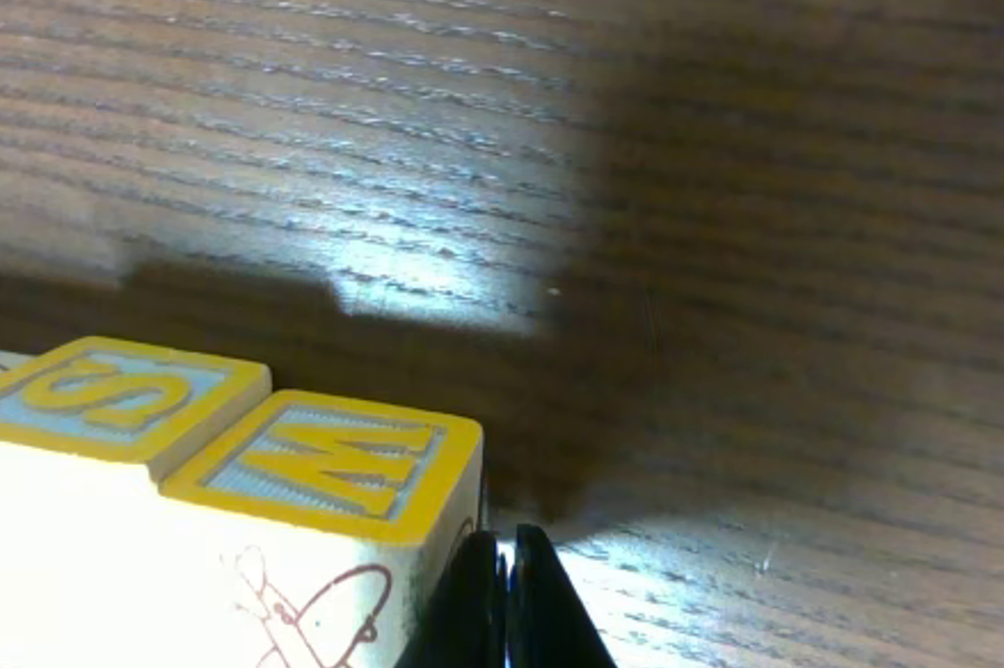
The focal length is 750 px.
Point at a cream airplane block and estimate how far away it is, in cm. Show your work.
Position in the image: (323, 502)
Endpoints: (179, 561), (444, 561)
Span in the image = 444 - 179 = 265 px
Real span: about 2.8 cm
Depth = focal length * real span / span in the image = 750 * 2.8 / 265 = 7.9 cm
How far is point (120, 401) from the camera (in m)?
0.09
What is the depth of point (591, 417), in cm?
9.4
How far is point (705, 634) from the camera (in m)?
0.10
